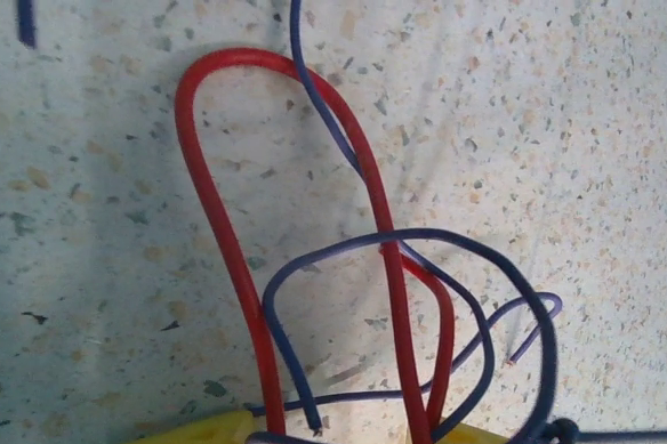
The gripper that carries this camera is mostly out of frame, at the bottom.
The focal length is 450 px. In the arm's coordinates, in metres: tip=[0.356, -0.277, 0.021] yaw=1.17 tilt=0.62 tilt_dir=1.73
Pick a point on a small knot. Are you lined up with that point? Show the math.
Small knot: at (561, 434)
Spot straight below the gripper: (305, 418)
Offset right in the image ≈ 0.014 m
Offset up in the image ≈ 0.017 m (measured in the arm's xy plane; from this camera angle, the point appears below the landing spot)
Image right, in the arm's axes = (cos(yaw), sin(yaw)) = (cos(1.17), sin(1.17)) = (0.390, 0.921)
Image up, in the arm's axes = (-sin(yaw), cos(yaw)) = (-0.921, 0.390)
Move = offset right · image right + offset up · image up = 0.014 · (0.390, 0.921) + 0.017 · (-0.921, 0.390) = (-0.010, 0.020) m
New position = tip + move = (0.356, -0.277) + (-0.010, 0.020) = (0.346, -0.257) m
Distance to move = √((-0.010)² + 0.020²) = 0.022 m
Lined up (within 0.02 m)? 0.022 ≥ 0.02, so no
